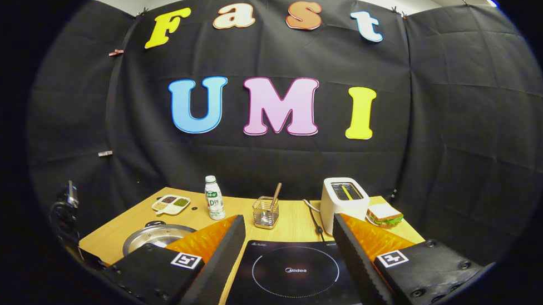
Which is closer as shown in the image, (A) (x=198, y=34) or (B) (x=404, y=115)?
(A) (x=198, y=34)

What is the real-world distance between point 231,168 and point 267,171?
7.79 inches

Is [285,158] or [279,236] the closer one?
[279,236]

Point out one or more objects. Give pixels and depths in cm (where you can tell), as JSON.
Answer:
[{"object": "pot", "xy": [157, 236]}, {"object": "cooktop", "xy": [293, 273], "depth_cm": 33.0}, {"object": "sandwich", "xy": [385, 215], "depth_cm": 52.1}]

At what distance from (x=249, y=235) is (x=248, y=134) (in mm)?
553

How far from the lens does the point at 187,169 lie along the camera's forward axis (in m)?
0.910

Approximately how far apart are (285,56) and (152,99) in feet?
2.646

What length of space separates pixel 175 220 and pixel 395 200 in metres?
1.288

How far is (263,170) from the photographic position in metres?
0.940

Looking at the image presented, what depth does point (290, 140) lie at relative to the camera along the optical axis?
90.7cm

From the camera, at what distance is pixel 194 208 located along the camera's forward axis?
71.3cm

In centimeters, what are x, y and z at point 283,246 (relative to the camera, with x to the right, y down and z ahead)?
(2.6, 30.3, 43.4)

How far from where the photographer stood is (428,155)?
730mm

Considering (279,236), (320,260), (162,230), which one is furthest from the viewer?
(279,236)

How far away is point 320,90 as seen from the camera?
857 mm

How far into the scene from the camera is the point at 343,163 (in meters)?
0.932

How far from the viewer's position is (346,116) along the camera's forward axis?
34.69 inches

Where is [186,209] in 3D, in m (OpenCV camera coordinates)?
(-0.387, 0.294, 0.698)
